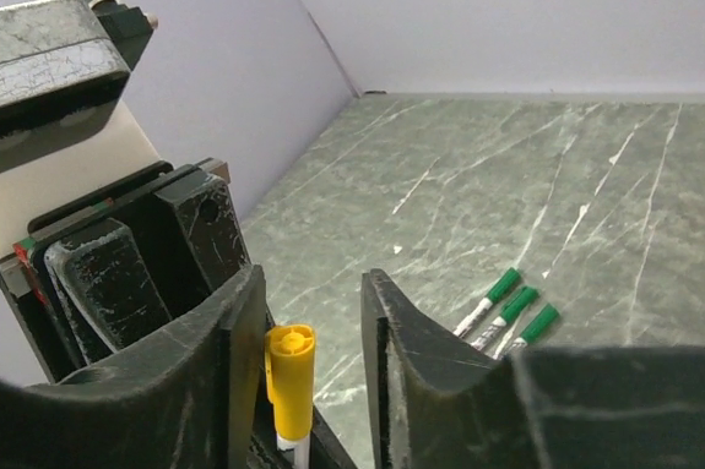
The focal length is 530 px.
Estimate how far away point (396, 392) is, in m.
0.08
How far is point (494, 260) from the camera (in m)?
0.55
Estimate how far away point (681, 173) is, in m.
0.50
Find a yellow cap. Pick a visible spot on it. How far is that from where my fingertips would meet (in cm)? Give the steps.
Where the fingertips would meet: at (313, 280), depth ≈ 14.9 cm
Yellow cap: at (292, 381), depth ≈ 14.1 cm
Forward = object depth - fingertip depth = 14.1 - 14.9 = -0.8 cm
Right of the fingertips ≈ -0.5 cm
Down from the fingertips ≈ 2.6 cm
Distance = √(forward² + right² + down²) = √((-0.8)² + (-0.5)² + 2.6²) = 2.8 cm
